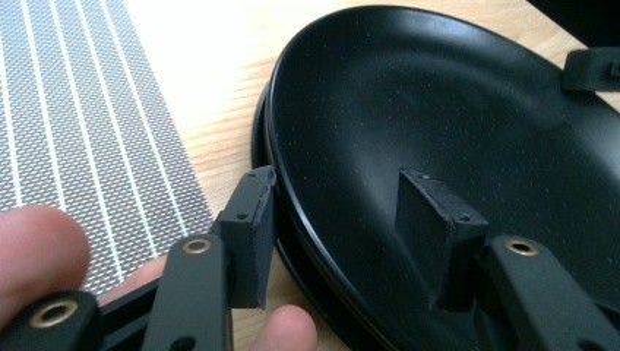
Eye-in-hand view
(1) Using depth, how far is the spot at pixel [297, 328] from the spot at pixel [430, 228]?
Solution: 41 mm.
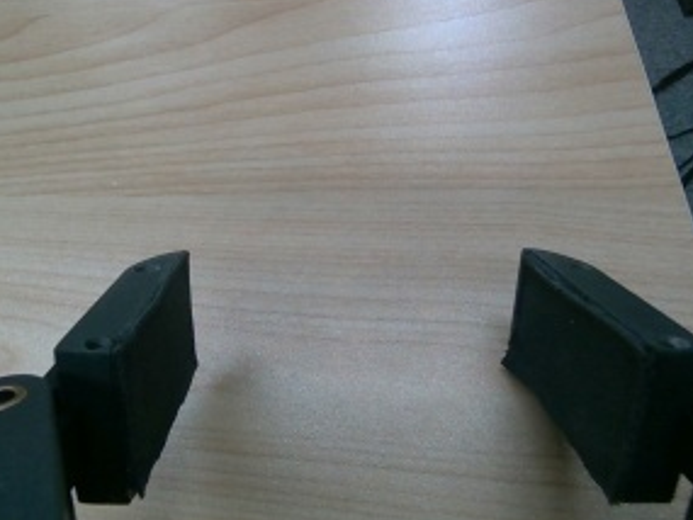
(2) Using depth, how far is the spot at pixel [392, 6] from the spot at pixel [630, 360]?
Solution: 145 mm.
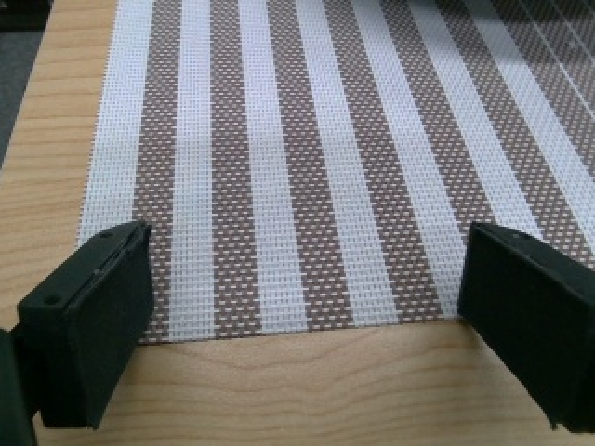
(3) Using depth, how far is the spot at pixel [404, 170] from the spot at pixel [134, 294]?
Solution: 85 mm.
